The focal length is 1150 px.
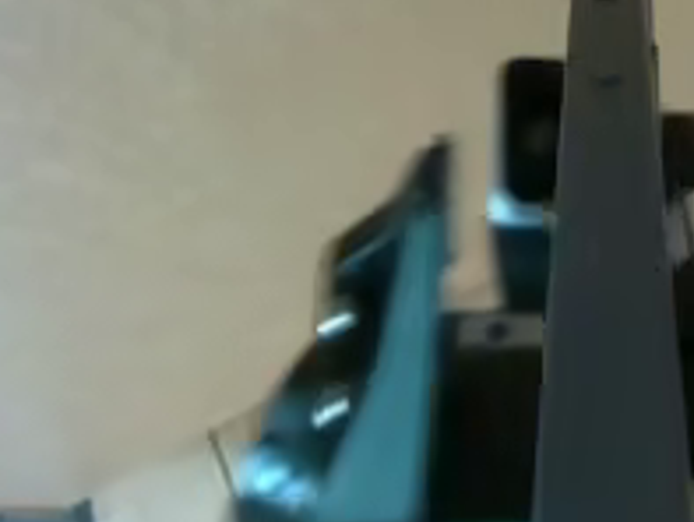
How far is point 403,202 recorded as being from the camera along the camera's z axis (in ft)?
0.746

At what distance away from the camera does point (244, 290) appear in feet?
2.746

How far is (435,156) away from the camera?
202 millimetres

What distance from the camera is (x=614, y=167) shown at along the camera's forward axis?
0.106 metres

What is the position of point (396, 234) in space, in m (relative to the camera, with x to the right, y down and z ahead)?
(0.010, -0.005, 0.233)

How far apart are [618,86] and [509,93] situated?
19.0cm

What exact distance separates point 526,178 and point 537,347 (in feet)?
0.156

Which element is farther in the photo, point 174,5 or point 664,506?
point 174,5

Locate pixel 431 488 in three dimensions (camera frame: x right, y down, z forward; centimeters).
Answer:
(1.8, 4.6, 23.7)

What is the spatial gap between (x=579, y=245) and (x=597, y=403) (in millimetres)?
19

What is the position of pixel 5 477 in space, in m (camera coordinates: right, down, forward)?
(-0.251, 0.165, 0.976)

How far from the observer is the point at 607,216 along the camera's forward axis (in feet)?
0.326

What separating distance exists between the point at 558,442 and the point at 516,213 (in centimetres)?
22.0

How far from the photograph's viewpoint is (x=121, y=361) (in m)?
0.861

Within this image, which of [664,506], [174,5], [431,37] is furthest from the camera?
[431,37]

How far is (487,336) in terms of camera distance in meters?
0.280

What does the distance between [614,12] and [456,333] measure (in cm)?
15.8

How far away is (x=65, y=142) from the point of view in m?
0.608

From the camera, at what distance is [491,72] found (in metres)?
0.688

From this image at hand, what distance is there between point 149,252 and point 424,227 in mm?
550

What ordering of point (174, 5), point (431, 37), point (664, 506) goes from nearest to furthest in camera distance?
point (664, 506) → point (174, 5) → point (431, 37)
